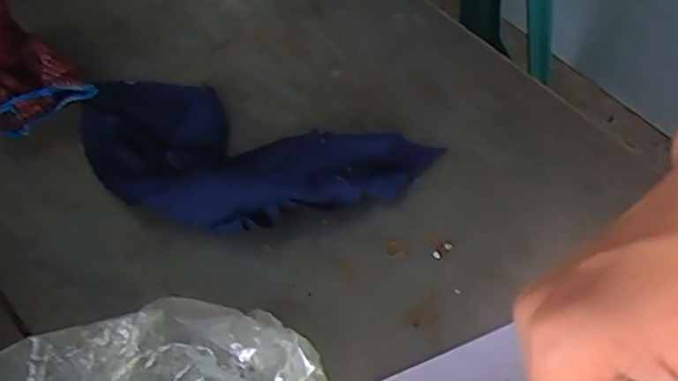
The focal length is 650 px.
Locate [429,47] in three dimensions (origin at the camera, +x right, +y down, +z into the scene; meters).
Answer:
(0.061, -0.096, 0.439)

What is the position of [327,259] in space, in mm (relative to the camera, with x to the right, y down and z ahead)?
(-6, 36, 343)

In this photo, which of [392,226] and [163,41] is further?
[163,41]

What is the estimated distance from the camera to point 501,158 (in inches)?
14.67

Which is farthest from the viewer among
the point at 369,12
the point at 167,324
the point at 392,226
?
the point at 369,12

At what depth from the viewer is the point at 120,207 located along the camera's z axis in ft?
1.24

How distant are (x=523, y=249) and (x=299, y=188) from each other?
0.393 ft

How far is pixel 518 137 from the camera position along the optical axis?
14.93 inches

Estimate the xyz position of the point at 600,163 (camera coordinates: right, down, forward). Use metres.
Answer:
(0.144, -0.015, 0.359)

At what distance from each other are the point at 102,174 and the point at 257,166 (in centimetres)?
10.1

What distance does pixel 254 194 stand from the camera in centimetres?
34.5

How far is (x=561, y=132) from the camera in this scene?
14.78 inches

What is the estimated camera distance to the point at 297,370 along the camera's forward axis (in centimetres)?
23.9

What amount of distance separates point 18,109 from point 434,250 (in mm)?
271

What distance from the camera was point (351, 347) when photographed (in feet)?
1.02

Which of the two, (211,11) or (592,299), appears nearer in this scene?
(592,299)

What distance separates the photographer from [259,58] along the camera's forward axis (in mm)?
452

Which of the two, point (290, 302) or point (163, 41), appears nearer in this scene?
point (290, 302)

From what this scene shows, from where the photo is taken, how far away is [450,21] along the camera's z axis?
46.3cm

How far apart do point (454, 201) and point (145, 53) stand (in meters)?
0.25

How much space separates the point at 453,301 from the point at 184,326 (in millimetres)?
144

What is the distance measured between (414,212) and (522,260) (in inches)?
2.46

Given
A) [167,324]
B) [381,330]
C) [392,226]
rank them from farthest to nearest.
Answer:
[392,226]
[381,330]
[167,324]
